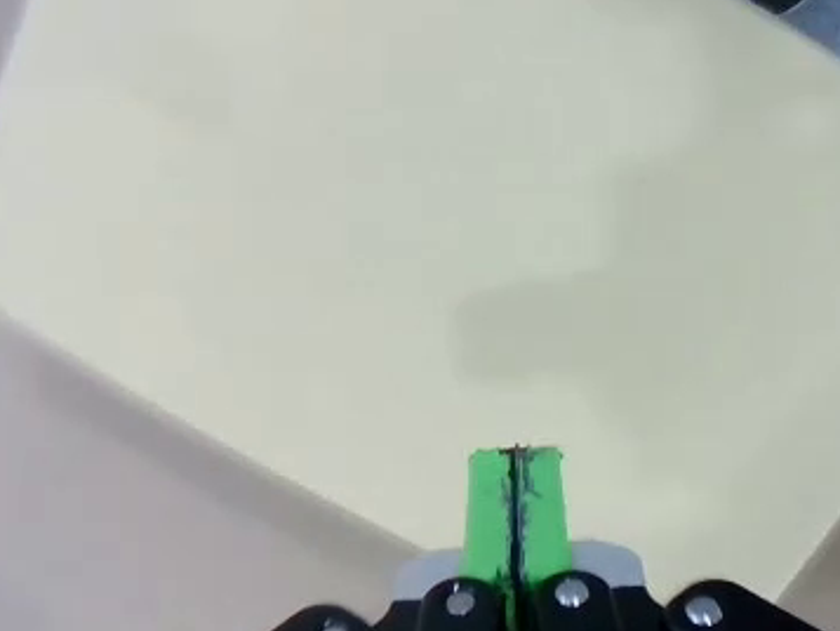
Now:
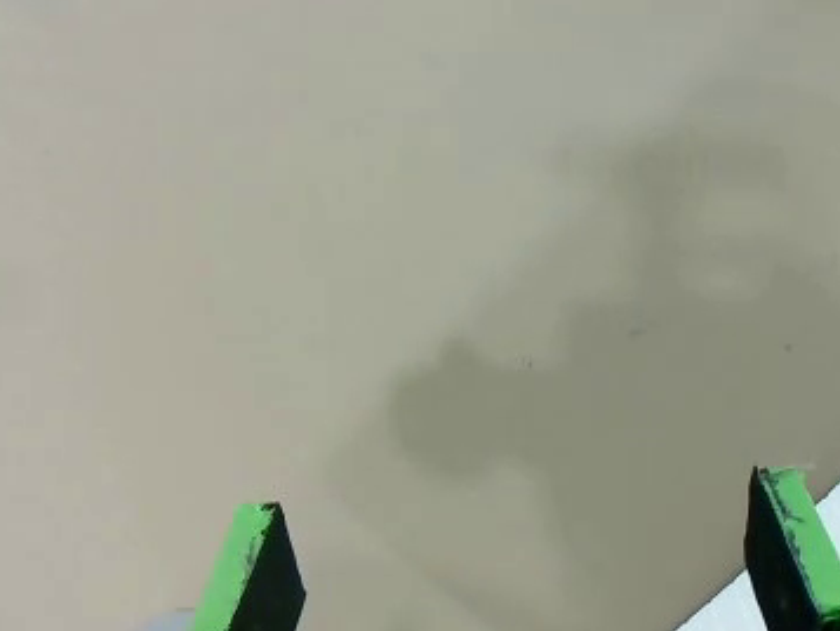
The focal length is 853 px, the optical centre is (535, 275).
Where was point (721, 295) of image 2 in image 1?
[800, 600]
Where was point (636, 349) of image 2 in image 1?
out of view
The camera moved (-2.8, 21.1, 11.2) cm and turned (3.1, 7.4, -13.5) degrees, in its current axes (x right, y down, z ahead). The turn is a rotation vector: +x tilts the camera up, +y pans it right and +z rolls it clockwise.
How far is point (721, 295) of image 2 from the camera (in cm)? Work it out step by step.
Same point in image 1: (800, 600)
Lens distortion: too large to triangulate
Depth ≈ 30.8 cm
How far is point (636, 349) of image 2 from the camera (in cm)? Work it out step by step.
Same point in image 1: out of view, so can't triangulate
Depth ≈ 31.0 cm
